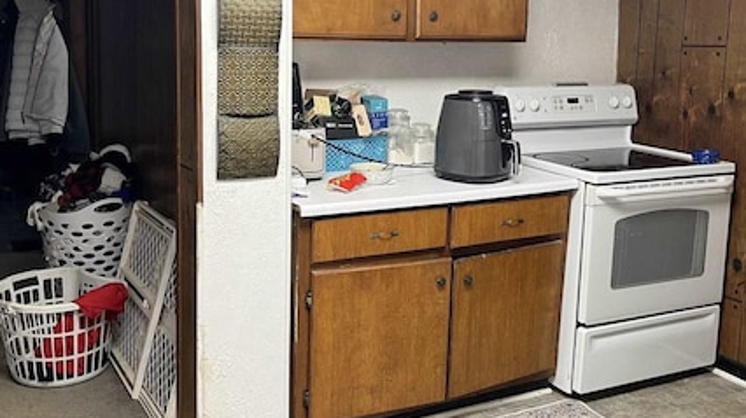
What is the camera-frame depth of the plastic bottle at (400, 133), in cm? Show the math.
Edge pixels: (400, 108), (401, 165)
True span parallel to the image plane ~ 22.5 cm
Span in the image = sqrt((401 - 400)**2 + (165 - 108)**2) = 57 px
Focal length ~ 830 px
Distance from the camera = focal length * true span / span in the image = 830 * 22.5 / 57 = 327.6 cm
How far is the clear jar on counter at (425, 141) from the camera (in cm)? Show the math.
Edge pixels: (423, 122), (423, 166)
True span parallel to the image plane ~ 17.3 cm
Span in the image = 166 - 122 = 44 px
Distance from the camera = focal length * true span / span in the image = 830 * 17.3 / 44 = 326.3 cm
